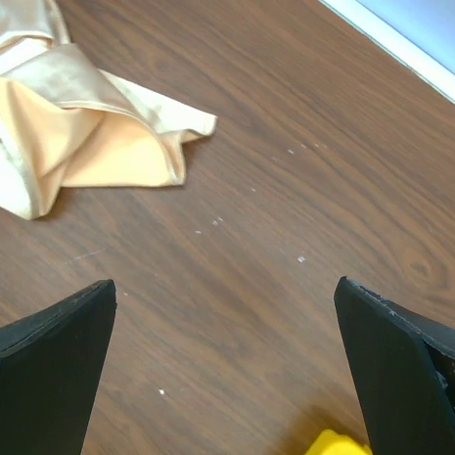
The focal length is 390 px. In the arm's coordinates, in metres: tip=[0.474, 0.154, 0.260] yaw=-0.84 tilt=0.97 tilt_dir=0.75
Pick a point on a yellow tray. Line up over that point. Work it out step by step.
Yellow tray: at (334, 450)
Where the gripper would land: (234, 281)
Gap right in the picture: about 0.084 m
Gap up in the picture: about -0.140 m
Picture right, in the arm's axes = (cos(yaw), sin(yaw)) = (cos(-0.84), sin(-0.84)) = (0.667, -0.745)
Picture up, in the arm's axes = (-sin(yaw), cos(yaw)) = (0.745, 0.667)
Move = gap right * picture right + gap up * picture up = 0.084 * (0.667, -0.745) + (-0.140) * (0.745, 0.667) = (-0.048, -0.156) m
New position = tip + move = (0.474, 0.154) + (-0.048, -0.156) = (0.426, -0.002) m
Length of the move = sqrt((-0.048)^2 + (-0.156)^2) = 0.163 m
Lined up to begin with (within 0.02 m)? 0.163 >= 0.02, so no
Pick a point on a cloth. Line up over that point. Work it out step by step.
Cloth: at (15, 116)
Where the gripper would land: (234, 281)
Gap right in the picture: about -0.194 m
Gap up in the picture: about 0.147 m
Picture right, in the arm's axes = (cos(yaw), sin(yaw)) = (cos(-0.84), sin(-0.84)) = (0.667, -0.745)
Picture up, in the arm's axes = (-sin(yaw), cos(yaw)) = (0.745, 0.667)
Move = gap right * picture right + gap up * picture up = -0.194 * (0.667, -0.745) + 0.147 * (0.745, 0.667) = (-0.020, 0.243) m
New position = tip + move = (0.474, 0.154) + (-0.020, 0.243) = (0.454, 0.397) m
Length of the move = sqrt((-0.020)^2 + 0.243^2) = 0.244 m
Lined up to begin with (within 0.02 m)? 0.244 >= 0.02, so no
